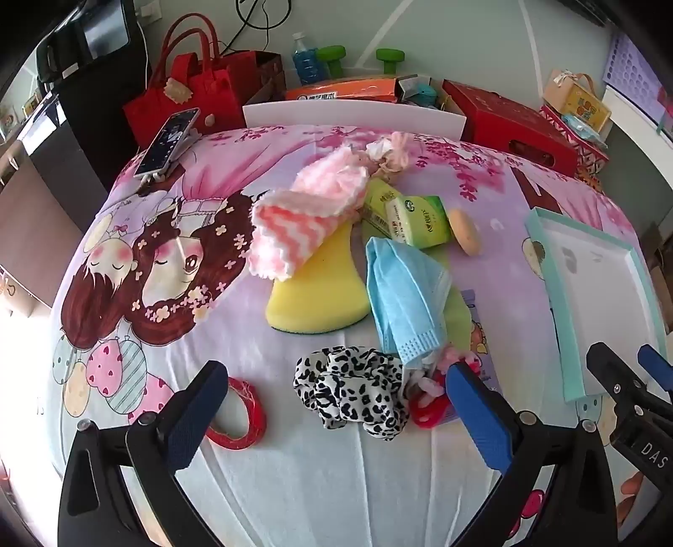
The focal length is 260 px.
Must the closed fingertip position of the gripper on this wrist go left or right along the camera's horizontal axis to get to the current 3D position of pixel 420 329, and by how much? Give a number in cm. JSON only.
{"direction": "right", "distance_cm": 4.9}

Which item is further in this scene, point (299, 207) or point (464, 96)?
point (464, 96)

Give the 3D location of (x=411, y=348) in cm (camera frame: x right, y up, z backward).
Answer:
(4.3, -3.3, -13.7)

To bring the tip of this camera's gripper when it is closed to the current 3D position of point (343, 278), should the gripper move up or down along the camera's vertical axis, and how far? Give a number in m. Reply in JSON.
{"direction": "up", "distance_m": 0.043}

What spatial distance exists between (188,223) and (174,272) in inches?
2.68

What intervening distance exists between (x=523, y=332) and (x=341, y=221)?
0.20 m

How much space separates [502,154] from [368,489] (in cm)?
52.3

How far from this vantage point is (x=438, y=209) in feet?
0.74

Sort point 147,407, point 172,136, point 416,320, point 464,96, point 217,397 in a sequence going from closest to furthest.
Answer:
point 217,397, point 416,320, point 147,407, point 172,136, point 464,96

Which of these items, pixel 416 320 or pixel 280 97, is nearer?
pixel 416 320

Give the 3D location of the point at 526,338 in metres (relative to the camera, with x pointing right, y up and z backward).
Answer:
(0.181, -0.046, -0.193)

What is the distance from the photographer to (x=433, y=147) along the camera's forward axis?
1.114 feet

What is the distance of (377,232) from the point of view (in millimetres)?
247

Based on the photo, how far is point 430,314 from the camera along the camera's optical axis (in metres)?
0.14

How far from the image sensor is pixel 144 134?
1.274 feet

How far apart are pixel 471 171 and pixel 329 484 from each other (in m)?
0.41

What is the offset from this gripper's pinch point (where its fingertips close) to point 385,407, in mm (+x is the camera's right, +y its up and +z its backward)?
(29, -32, -3)

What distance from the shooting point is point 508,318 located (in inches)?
7.98

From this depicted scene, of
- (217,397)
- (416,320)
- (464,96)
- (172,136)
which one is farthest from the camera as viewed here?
(464,96)

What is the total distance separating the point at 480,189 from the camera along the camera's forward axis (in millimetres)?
293

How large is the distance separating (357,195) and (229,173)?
0.22 meters

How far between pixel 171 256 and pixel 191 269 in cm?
3.7

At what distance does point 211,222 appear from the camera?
0.26m

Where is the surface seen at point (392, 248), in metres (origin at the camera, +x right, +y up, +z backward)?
(0.039, 0.028, -0.173)

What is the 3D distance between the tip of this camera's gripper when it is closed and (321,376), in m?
0.03

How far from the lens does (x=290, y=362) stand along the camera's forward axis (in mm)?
189

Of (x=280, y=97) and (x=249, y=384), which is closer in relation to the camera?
(x=249, y=384)
